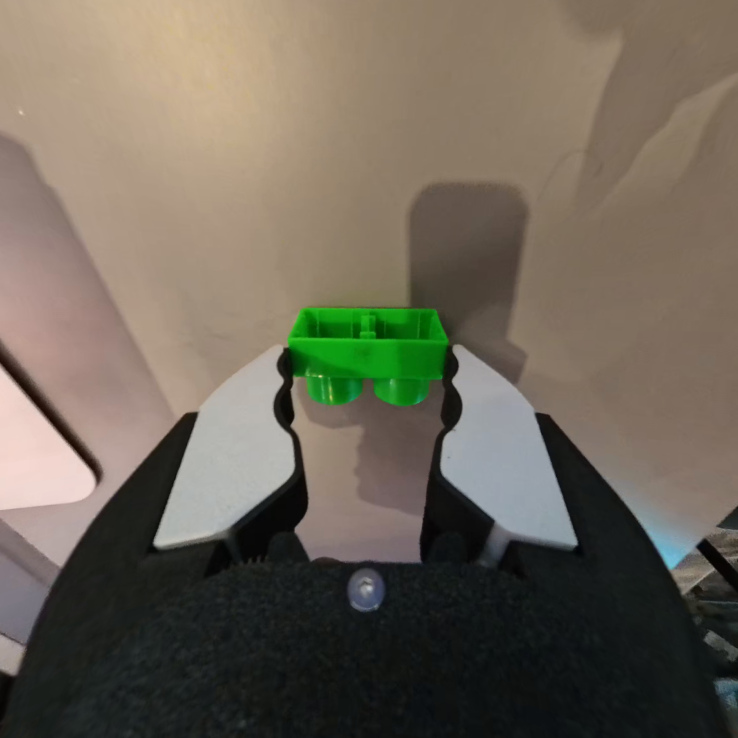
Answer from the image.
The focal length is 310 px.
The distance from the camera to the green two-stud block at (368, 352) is 5 inches.
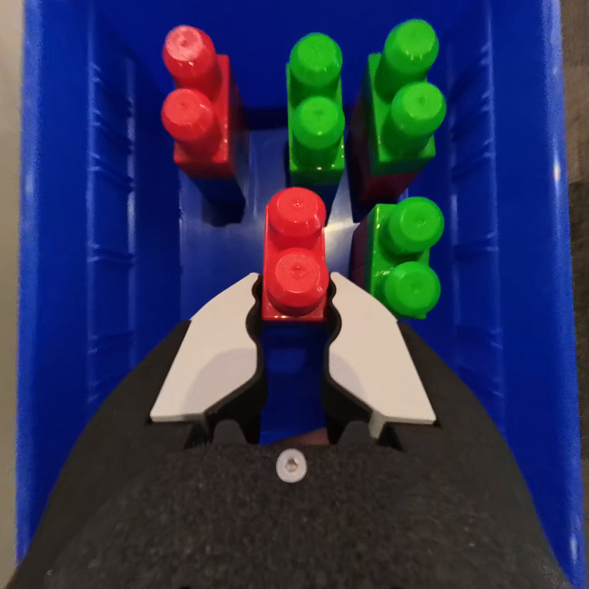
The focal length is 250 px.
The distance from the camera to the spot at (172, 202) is 8 inches.
